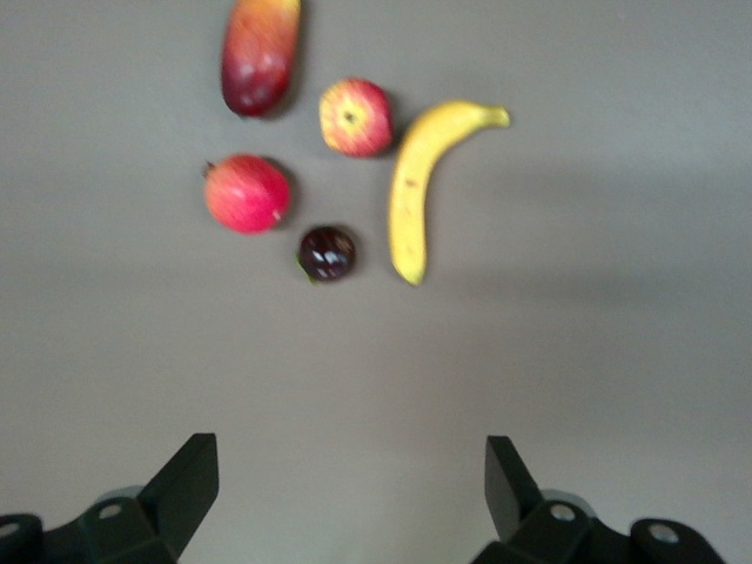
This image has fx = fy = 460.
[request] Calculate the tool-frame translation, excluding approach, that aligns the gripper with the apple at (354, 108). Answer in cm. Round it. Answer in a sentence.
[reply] Aligning the claw with the apple at (354, 108) in the gripper's own frame takes 1 cm to the left and 20 cm up.
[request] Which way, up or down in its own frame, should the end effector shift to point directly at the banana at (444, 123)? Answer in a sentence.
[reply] To aim directly at the banana at (444, 123), the end effector must shift, in its own frame, up.
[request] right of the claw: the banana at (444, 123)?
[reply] Yep.
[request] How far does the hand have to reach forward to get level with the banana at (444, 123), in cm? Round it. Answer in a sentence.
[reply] Along where the gripper points, the separation between its tips and the banana at (444, 123) is 27 cm.
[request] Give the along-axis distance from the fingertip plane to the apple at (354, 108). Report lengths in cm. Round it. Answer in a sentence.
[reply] The approach-axis offset between the TCP and the apple at (354, 108) is 25 cm.
